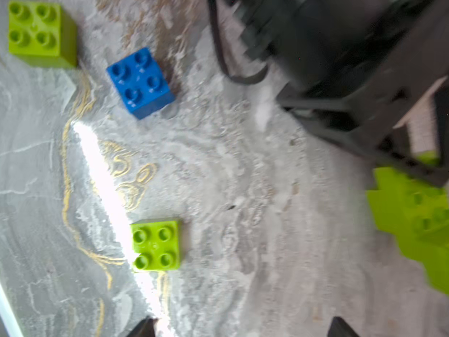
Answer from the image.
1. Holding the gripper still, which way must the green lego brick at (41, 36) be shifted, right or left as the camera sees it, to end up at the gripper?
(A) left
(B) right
B
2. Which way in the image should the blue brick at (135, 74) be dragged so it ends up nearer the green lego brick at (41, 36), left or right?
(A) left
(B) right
A
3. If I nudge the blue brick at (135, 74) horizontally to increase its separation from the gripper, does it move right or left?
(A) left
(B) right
A
